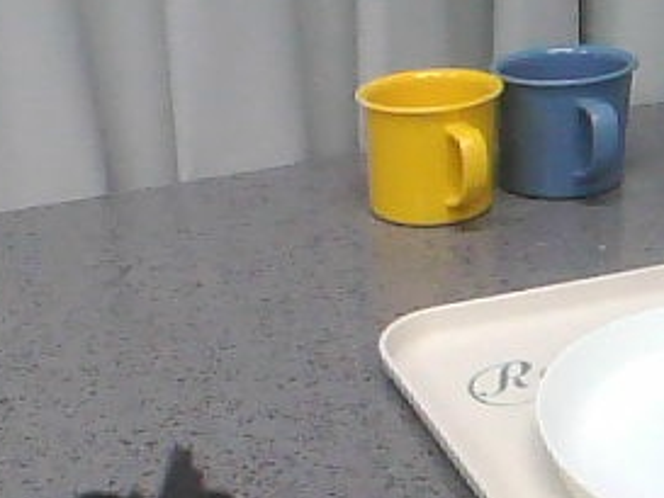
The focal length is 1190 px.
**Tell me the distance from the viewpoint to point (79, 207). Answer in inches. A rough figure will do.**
29

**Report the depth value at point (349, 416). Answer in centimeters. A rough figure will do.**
48

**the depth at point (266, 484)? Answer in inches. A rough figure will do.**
17

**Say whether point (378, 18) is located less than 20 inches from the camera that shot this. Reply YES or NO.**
NO

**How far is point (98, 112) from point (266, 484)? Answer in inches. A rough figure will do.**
15

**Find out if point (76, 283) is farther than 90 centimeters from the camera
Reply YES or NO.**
NO

